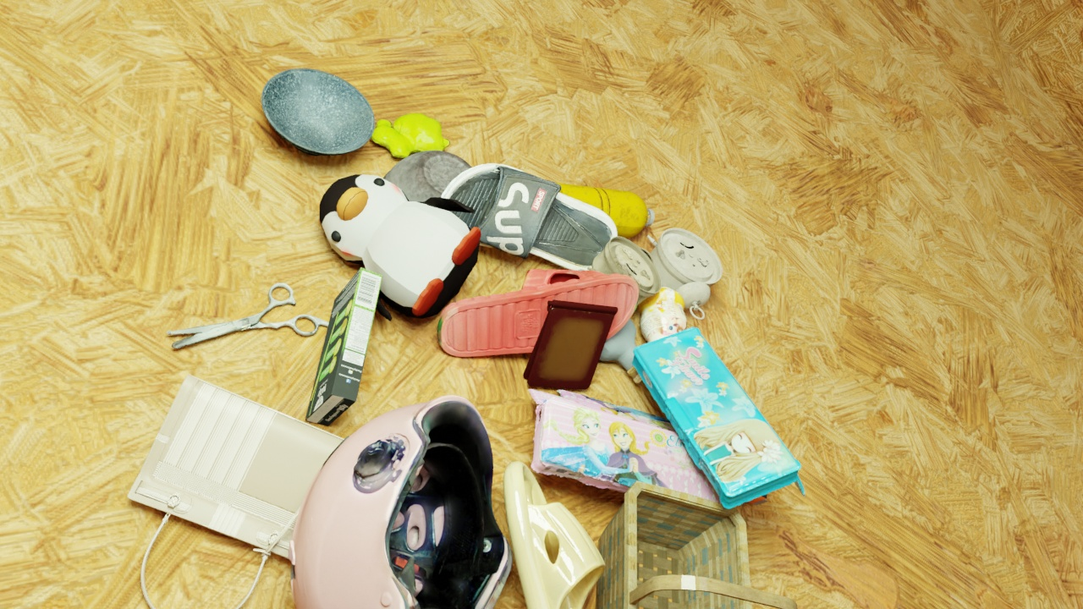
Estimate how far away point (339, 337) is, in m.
0.799
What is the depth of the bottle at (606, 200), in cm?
110.3
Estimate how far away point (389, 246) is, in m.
0.836
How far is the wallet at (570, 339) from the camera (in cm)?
92.8
